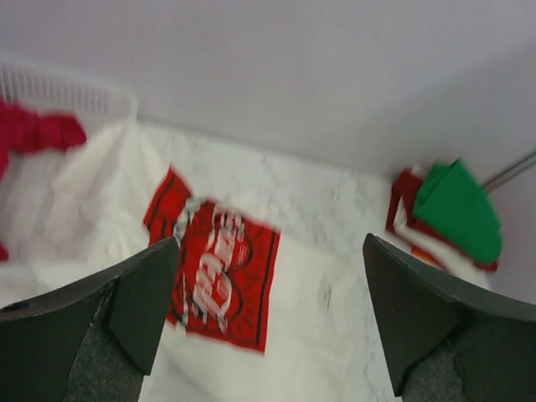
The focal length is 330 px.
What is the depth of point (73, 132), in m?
0.566
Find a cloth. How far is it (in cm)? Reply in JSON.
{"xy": [453, 204], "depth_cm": 75.1}
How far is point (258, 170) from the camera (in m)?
0.738
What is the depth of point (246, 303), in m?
0.559
